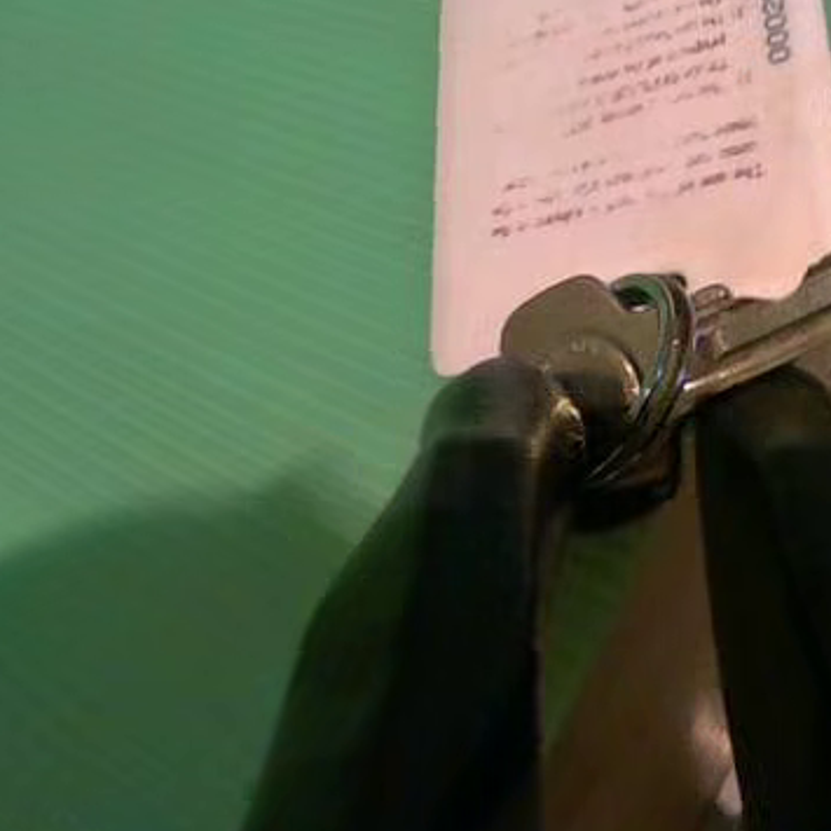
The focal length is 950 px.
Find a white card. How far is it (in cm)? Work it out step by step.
Position in the image: (614, 57)
Endpoints: (438, 88), (824, 25)
Size in the image = sqrt((824 - 438)^2 + (88 - 25)^2) = 391 px
Actual size ≈ 5.9 cm
Depth = focal length * actual size / size in the image = 950 * 5.9 / 391 = 14.3 cm
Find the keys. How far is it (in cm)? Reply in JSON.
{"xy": [736, 326], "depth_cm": 10.0}
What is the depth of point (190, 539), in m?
0.132
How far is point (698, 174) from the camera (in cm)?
12.1
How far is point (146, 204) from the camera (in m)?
0.165
